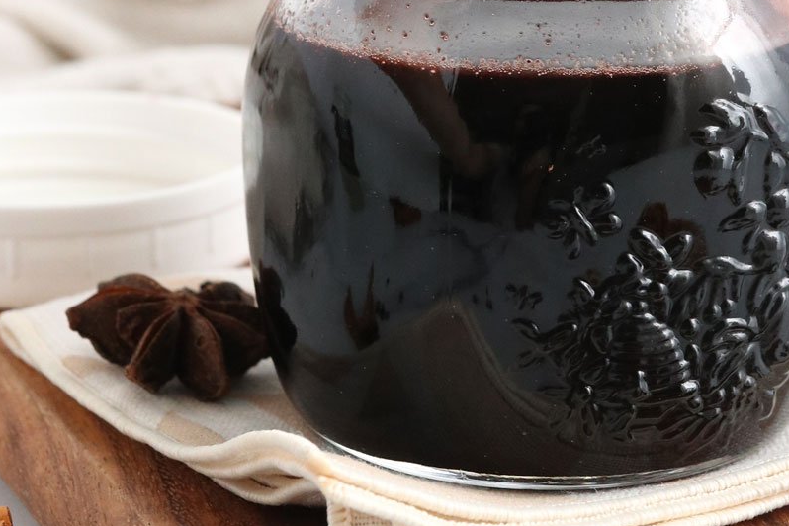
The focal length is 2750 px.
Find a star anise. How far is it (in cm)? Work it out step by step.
Location: (172, 332)
Endpoints: (65, 313), (268, 349)
Span in pixels = sqrt((268 - 65)**2 + (349 - 313)**2) = 206 px
Real span ~ 3.0 cm
Depth = focal length * real span / span in pixels = 2750 * 3.0 / 206 = 40.0 cm
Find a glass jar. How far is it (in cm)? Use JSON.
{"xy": [547, 110], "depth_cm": 35.4}
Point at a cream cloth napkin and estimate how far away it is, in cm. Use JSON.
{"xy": [532, 522], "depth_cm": 35.9}
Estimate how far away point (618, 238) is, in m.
0.357
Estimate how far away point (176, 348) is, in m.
0.401
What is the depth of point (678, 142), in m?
0.358
